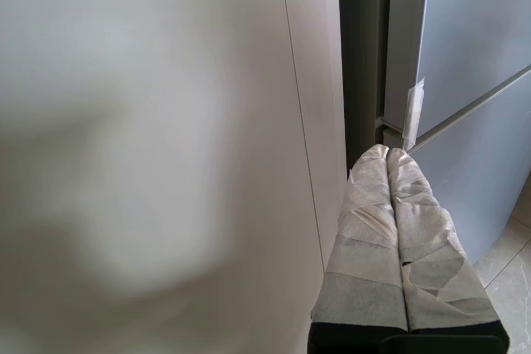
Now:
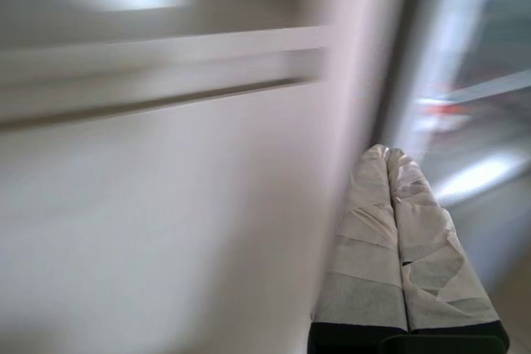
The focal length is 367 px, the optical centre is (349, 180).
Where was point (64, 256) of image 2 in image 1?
[45, 102]
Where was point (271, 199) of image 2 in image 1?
[258, 50]
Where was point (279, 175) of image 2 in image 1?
[260, 16]
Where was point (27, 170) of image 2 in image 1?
out of view
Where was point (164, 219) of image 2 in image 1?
[146, 63]
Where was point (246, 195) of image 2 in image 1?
[230, 41]
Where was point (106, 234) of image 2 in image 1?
[85, 76]
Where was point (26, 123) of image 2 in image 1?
out of view
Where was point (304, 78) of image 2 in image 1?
out of view
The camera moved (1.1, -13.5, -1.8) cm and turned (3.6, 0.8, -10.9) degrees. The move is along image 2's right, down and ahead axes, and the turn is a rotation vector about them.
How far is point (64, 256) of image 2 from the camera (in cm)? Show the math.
In image 1: (45, 102)
Lens distortion: small
Without the rotation = (45, 102) rotated by (-3.6, -0.8, 10.9) degrees = (59, 69)
Disparity in y = 69 - 256 = -187 px
Pixels from centre = 69 - 180 = -111 px
Depth = (focal length * move down - pixels from centre * move ahead) / disparity = (367 * (-13.5) - (-111) * (-1.8)) / (-187) = (-4954.5 - 199.8) / (-187) = -5154.3 / (-187) = 27.6 cm
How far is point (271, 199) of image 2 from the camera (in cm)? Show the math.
In image 1: (258, 50)
Lens distortion: small
Without the rotation = (258, 50) rotated by (-3.6, -0.8, 10.9) degrees = (278, 60)
Disparity in y = 60 - 199 = -139 px
Pixels from centre = 60 - 180 = -120 px
Depth = (focal length * move down - pixels from centre * move ahead) / disparity = (367 * (-13.5) - (-120) * (-1.8)) / (-139) = (-4954.5 - 216) / (-139) = -5170.5 / (-139) = 37.2 cm
